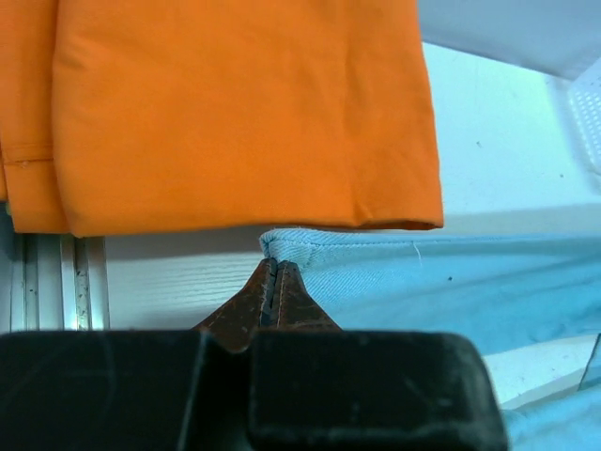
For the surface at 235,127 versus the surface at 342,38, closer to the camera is the surface at 235,127.
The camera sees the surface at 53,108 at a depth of 238 mm.
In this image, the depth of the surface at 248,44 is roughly 307 mm.
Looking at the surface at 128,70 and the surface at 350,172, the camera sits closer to the surface at 128,70.
